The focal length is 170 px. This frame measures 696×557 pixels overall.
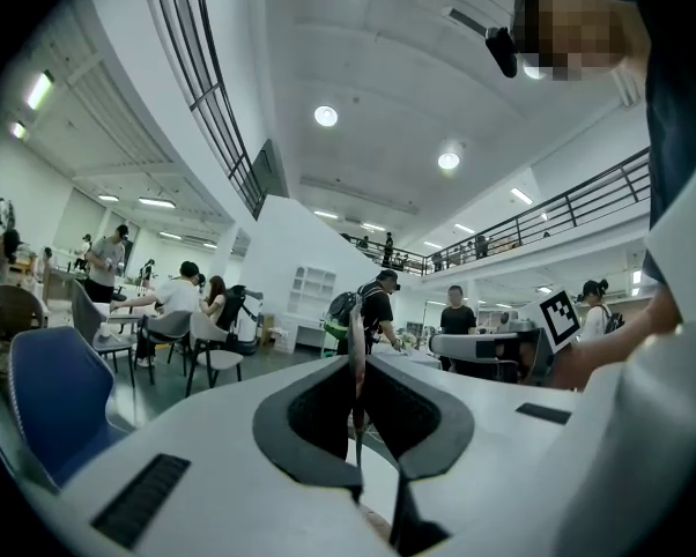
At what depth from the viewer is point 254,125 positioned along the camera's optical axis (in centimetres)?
296.9

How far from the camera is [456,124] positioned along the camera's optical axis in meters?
3.131

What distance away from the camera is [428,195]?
6150 mm

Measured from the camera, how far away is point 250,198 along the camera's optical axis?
13.720 ft

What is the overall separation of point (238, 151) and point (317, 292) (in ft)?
11.895

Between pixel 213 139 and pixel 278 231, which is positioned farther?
pixel 278 231

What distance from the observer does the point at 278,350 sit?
3.506m

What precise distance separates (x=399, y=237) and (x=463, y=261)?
4.951m

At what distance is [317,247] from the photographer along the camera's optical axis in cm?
451.7

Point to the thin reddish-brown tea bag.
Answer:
(356, 370)

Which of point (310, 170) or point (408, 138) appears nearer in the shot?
point (408, 138)

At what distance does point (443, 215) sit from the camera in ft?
20.272

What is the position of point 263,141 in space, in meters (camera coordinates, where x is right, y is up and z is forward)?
(-2.298, 3.595, 3.644)

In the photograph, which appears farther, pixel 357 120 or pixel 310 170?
pixel 310 170

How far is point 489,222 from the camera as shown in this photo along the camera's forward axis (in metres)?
6.029

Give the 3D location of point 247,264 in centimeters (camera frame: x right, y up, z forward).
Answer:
(-257.6, 35.2, 418.2)

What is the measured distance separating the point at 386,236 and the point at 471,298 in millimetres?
6266

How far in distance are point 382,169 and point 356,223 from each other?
153.58 inches
